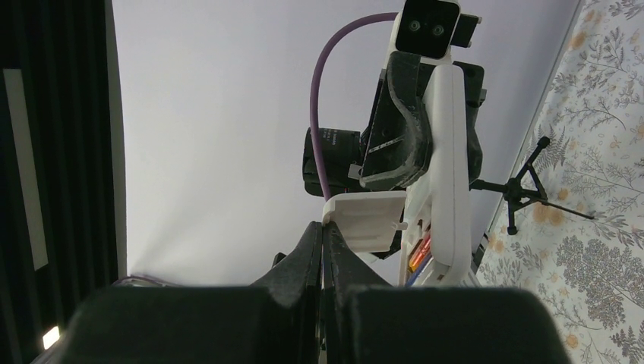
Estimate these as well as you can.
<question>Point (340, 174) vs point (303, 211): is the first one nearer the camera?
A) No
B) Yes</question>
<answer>B</answer>
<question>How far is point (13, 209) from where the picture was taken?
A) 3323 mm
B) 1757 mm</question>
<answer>B</answer>
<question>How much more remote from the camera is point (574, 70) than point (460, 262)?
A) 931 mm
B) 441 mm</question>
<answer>B</answer>
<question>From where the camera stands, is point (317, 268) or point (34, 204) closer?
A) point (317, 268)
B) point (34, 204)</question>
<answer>A</answer>
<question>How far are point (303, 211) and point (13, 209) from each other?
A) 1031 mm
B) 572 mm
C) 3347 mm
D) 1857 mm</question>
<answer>D</answer>
